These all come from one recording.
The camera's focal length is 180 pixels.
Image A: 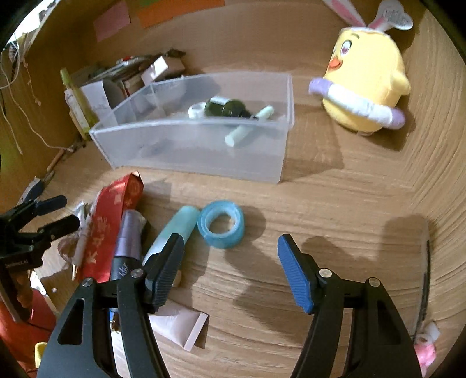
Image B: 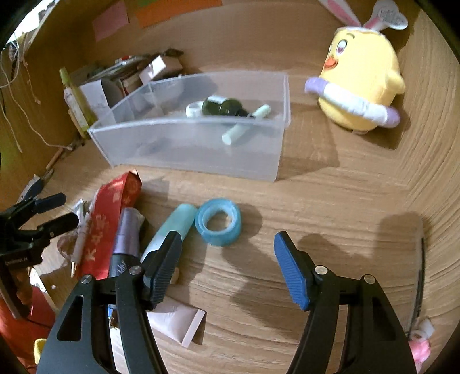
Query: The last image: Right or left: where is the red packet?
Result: left
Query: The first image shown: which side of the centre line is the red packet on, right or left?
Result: left
